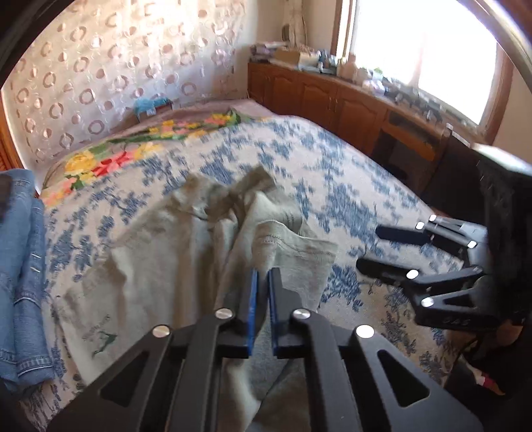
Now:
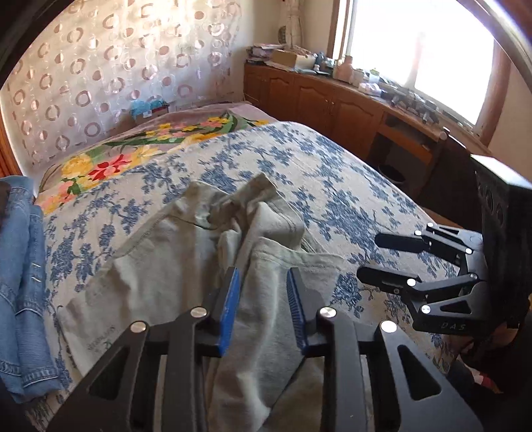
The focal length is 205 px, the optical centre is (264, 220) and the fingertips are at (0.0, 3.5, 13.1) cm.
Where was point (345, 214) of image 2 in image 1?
[345, 206]
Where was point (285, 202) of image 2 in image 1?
[283, 193]
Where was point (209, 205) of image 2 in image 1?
[207, 197]
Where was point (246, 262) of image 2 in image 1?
[241, 252]
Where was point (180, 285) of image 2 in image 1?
[175, 275]
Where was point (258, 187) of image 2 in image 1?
[256, 178]
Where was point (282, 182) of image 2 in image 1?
[282, 175]
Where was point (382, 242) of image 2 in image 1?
[383, 235]
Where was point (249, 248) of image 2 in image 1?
[245, 238]
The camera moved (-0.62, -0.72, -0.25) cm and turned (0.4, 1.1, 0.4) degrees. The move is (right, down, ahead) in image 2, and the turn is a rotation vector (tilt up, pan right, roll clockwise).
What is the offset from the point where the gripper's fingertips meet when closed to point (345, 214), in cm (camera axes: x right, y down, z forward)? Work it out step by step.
In image 1: (345, 206)
Lens distortion: small
Without the rotation = (345, 206) rotated by (-0.4, -1.1, -0.4) degrees = (340, 207)
Parallax in y = 207 - 214 = -7 px, too small to triangulate
Estimated depth ~ 23.1 cm
Right of the camera ~ 9.6 cm
Down from the camera ~ -0.8 cm
Offset = (right, down, depth) - fingertips = (9.6, -0.8, 23.1) - (0.0, 3.5, 13.1) = (9.6, -4.3, 10.0) cm
Between the fingers? no
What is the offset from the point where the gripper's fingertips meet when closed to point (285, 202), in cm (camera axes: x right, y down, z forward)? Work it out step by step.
In image 1: (283, 193)
Lens distortion: small
Without the rotation = (283, 193) rotated by (-0.4, -1.1, -0.4) degrees = (279, 194)
Parallax in y = 194 - 202 = -8 px, too small to triangulate
Estimated depth ~ 19.5 cm
Right of the camera = (x - centre x) * depth / focal length = (285 - 264) * 19.5 / 205 = 2.0 cm
Down from the camera = (y - centre y) * depth / focal length = (202 - 220) * 19.5 / 205 = -1.7 cm
Offset = (right, down, depth) - fingertips = (2.0, -1.7, 19.5) - (0.0, 3.5, 13.1) = (2.0, -5.2, 6.4) cm
Between the fingers? no
